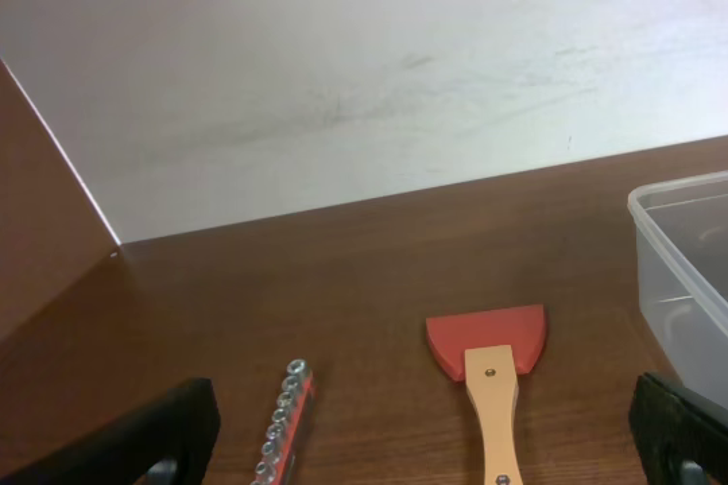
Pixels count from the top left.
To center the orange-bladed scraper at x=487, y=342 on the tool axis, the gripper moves 4.5 centimetres to the right and 14.0 centimetres down.
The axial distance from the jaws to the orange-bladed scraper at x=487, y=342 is 19.3 centimetres.
